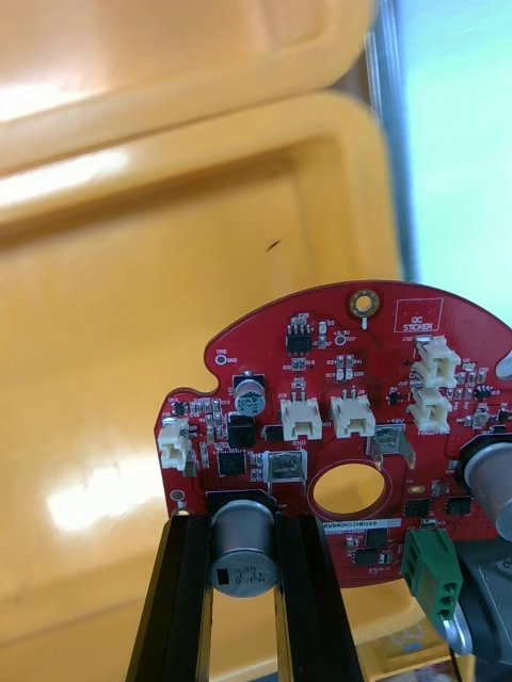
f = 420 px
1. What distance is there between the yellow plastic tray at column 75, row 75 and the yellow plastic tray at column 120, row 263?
8.8 cm
